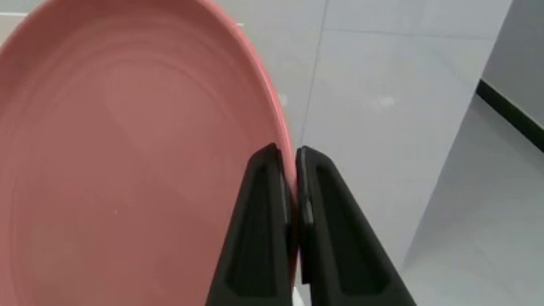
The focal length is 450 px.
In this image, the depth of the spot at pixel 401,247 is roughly 1.45 metres.
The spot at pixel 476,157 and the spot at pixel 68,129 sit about 1.85 metres from each other.
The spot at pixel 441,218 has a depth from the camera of 1.54 metres.
